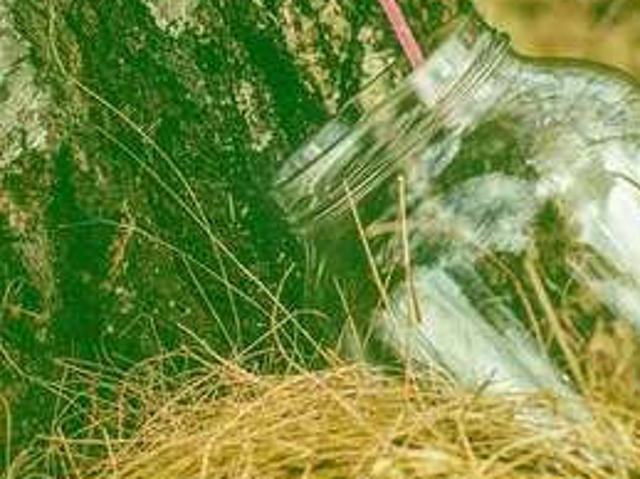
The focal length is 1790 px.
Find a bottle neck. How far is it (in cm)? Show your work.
Pixel: (391, 127)
Edges: (285, 216), (505, 35)
Size in the image = √((505 − 285)² + (216 − 35)²) = 285 px
Physical size ≈ 8.7 cm
Depth = focal length × physical size ÷ size in the image = 1790 × 8.7 ÷ 285 = 54.6 cm
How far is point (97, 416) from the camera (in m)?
0.59
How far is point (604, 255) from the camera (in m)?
0.56
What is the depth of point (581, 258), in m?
0.56
